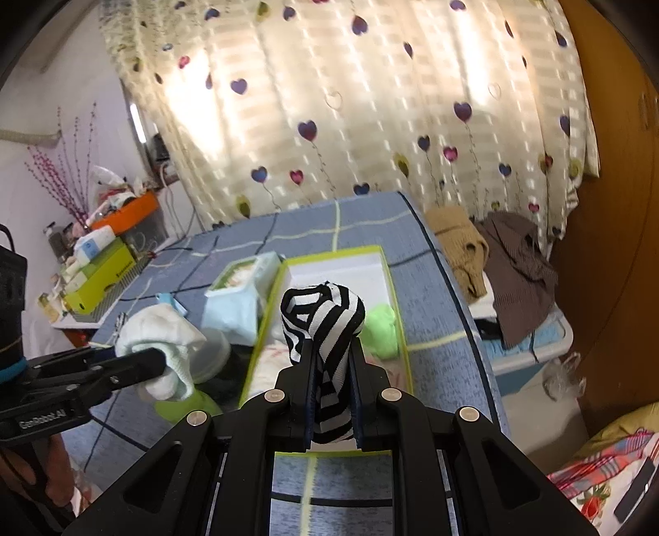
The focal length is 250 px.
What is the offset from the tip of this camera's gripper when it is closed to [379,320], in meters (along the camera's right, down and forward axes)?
(0.054, 0.007, 0.139)

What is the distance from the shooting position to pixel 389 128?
1.914ft

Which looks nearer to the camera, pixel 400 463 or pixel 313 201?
pixel 400 463

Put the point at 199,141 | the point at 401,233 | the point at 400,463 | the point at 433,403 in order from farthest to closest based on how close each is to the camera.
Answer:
the point at 199,141 > the point at 401,233 > the point at 433,403 > the point at 400,463

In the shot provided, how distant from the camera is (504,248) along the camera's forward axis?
2.031 ft

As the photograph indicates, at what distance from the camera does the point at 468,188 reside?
68.3 cm

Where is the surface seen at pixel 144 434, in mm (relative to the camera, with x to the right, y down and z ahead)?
(-233, 196, 213)

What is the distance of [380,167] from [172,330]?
676 mm

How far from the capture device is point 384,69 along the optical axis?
0.46 metres

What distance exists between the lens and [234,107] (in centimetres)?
53.6

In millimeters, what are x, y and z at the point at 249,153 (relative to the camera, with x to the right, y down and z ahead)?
(-218, -351, 617)

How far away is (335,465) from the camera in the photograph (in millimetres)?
174

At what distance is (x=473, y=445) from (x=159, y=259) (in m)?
0.85

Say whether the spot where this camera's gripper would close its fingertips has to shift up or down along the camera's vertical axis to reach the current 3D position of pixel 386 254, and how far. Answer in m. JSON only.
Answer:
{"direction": "up", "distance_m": 0.079}

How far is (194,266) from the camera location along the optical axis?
544mm

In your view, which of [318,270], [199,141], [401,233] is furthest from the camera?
[199,141]

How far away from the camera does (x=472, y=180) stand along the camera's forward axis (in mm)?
666

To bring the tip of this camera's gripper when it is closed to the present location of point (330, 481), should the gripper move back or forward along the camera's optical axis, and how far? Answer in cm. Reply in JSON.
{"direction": "forward", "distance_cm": 3.3}

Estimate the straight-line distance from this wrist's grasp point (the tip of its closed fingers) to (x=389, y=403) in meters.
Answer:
0.06

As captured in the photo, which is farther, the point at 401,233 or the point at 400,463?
the point at 401,233

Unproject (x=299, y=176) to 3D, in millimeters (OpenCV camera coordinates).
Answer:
(-86, -305, 698)

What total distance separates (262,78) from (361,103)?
284 mm

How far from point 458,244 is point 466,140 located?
37.7 centimetres

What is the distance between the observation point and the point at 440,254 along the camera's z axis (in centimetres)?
35.5

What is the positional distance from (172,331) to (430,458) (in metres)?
0.15

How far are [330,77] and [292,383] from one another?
68.1cm

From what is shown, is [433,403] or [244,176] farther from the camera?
[244,176]
